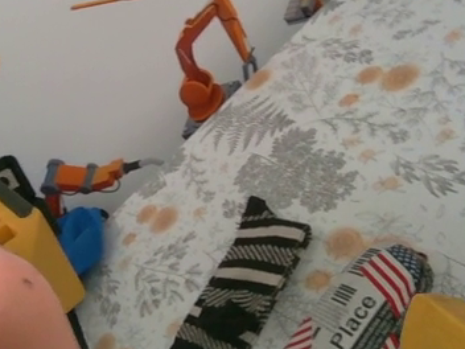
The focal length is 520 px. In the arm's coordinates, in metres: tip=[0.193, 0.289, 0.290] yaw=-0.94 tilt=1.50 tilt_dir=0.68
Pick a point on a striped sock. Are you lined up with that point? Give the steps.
Striped sock: pixel (239, 292)
Spot straight below the gripper: below the picture
Error right in the picture ≈ -0.114 m
Error up in the picture ≈ 0.253 m
Picture right, in the arm's axes = (cos(yaw), sin(yaw)) = (cos(-0.94), sin(-0.94)) = (0.590, -0.808)
Picture up, in the arm's axes = (-sin(yaw), cos(yaw)) = (0.808, 0.590)
Move = error right * picture right + error up * picture up = -0.114 * (0.590, -0.808) + 0.253 * (0.808, 0.590) = (0.137, 0.241) m
Target = tip + move = (0.193, 0.289) + (0.137, 0.241) = (0.330, 0.530) m
Length of the move = sqrt(0.137^2 + 0.241^2) = 0.277 m
Lined up (within 0.02 m)? 0.277 >= 0.02, so no
